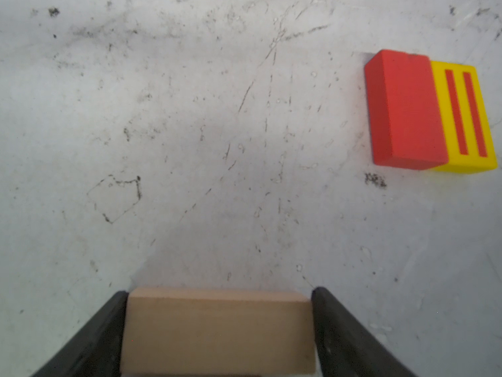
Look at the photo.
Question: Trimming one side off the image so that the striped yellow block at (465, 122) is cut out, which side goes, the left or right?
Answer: Right

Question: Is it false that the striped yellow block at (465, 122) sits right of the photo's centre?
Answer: No

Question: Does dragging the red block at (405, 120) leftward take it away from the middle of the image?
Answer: No

